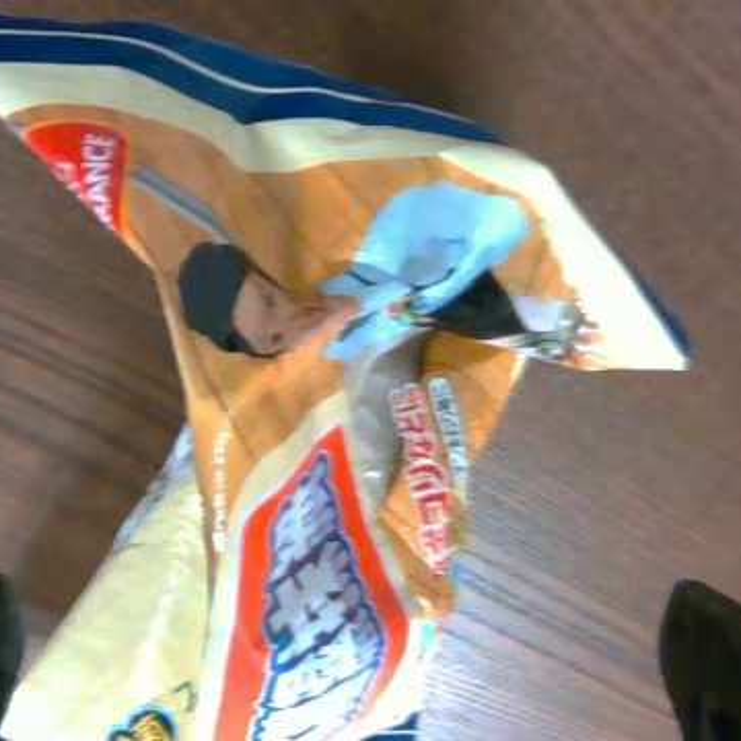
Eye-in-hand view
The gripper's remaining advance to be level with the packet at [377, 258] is 3 cm.
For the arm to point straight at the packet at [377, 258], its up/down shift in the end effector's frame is 4 cm up.
